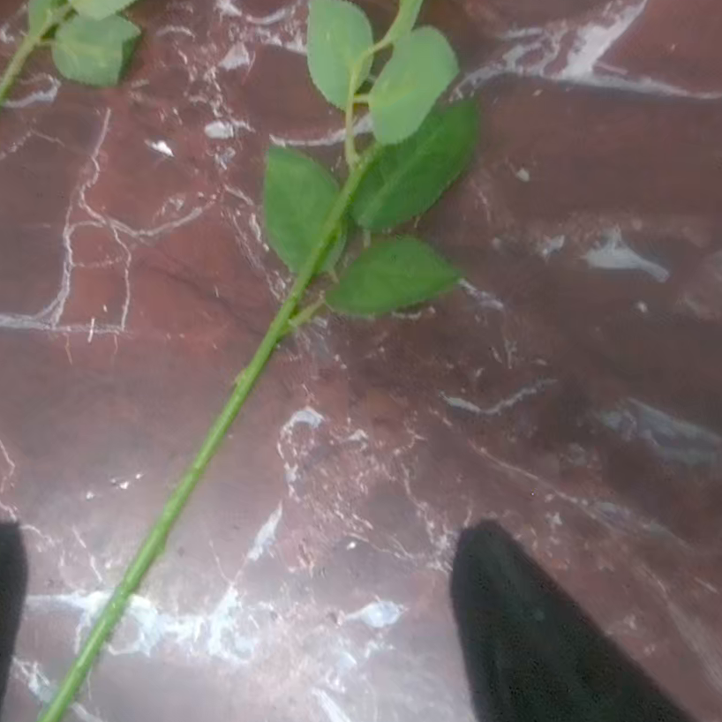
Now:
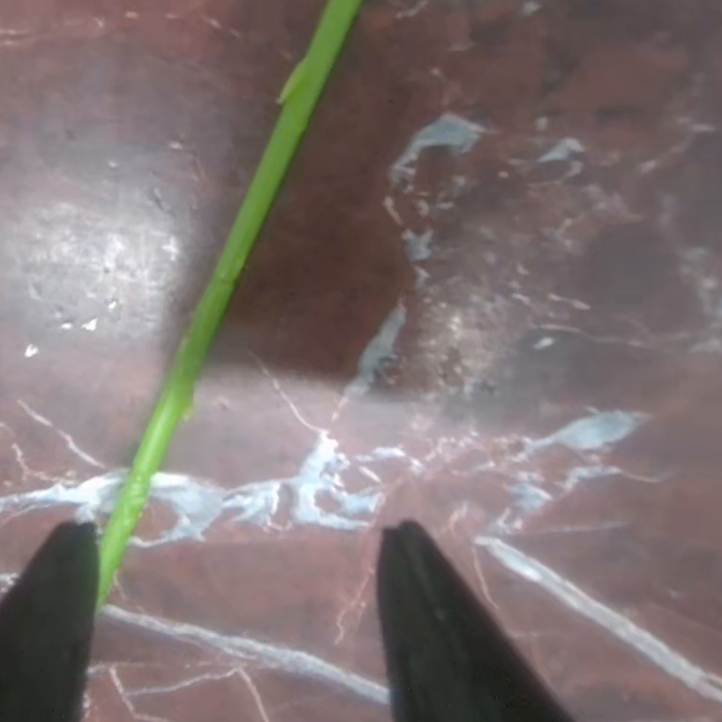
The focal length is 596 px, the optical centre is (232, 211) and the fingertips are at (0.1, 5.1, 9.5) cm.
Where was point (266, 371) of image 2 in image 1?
[207, 535]
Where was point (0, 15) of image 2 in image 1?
[128, 324]
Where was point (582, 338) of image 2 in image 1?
[370, 546]
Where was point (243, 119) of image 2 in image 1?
[218, 390]
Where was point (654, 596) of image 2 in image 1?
out of view
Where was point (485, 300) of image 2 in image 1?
[322, 511]
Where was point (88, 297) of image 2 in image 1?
[127, 468]
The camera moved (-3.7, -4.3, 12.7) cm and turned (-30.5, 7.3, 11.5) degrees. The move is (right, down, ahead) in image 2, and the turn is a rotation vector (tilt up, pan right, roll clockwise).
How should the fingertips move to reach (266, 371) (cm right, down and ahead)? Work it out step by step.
In image 1: (207, 535)
Lens distortion: small, but non-square pixels can throw off triangulation
Estimated depth ≈ 12.2 cm
Right of the camera ≈ 0.7 cm
Down from the camera ≈ 3.0 cm
Offset = (right, down, depth) − fingertips = (0.7, 3.0, 12.2) − (0.1, 5.1, 9.5) = (0.6, -2.1, 2.7) cm
Would the fingertips close on that exact spot? no
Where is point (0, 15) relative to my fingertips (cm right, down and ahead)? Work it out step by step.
In image 1: (128, 324)
Lens distortion: small, but non-square pixels can throw off triangulation
Estimated depth ≈ 10.7 cm
Right of the camera ≈ -4.2 cm
Down from the camera ≈ -3.3 cm
Offset = (right, down, depth) − fingertips = (-4.2, -3.3, 10.7) − (0.1, 5.1, 9.5) = (-4.3, -8.4, 1.2) cm
Would the fingertips close on that exact spot? no
